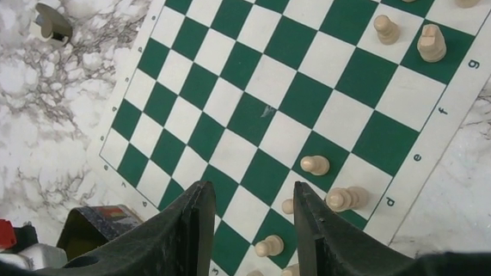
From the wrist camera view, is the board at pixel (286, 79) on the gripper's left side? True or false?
False
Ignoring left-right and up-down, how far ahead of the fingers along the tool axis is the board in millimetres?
164 millimeters
